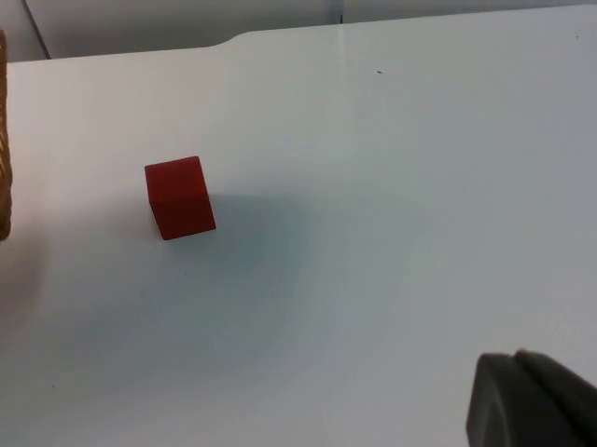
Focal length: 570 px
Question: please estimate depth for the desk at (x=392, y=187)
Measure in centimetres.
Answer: Approx. 54 cm

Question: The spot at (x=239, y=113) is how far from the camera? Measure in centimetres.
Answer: Approx. 64 cm

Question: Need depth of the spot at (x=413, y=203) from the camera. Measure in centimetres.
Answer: Approx. 53 cm

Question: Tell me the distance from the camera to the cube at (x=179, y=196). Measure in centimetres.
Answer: Approx. 48 cm

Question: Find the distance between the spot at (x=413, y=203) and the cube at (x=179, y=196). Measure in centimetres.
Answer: Approx. 21 cm

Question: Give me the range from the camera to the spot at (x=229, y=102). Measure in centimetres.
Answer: Approx. 65 cm

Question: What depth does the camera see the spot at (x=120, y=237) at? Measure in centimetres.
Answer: Approx. 52 cm

